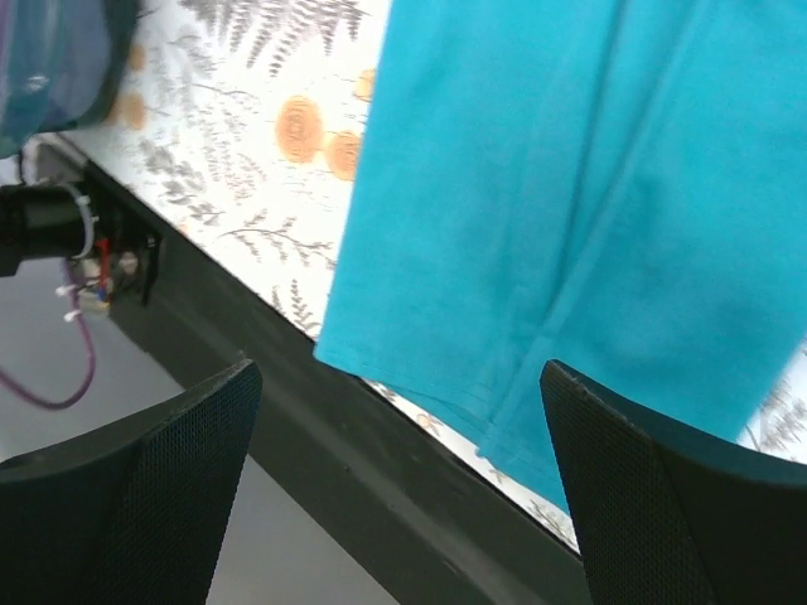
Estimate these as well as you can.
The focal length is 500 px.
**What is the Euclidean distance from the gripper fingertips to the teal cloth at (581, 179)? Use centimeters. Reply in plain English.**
Something like 12.1 centimetres.

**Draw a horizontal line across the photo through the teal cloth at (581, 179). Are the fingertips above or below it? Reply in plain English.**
The fingertips appear below the teal cloth at (581, 179) in the photo.

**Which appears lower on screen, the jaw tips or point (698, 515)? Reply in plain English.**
In the camera image, point (698, 515) appears lower than the jaw tips.

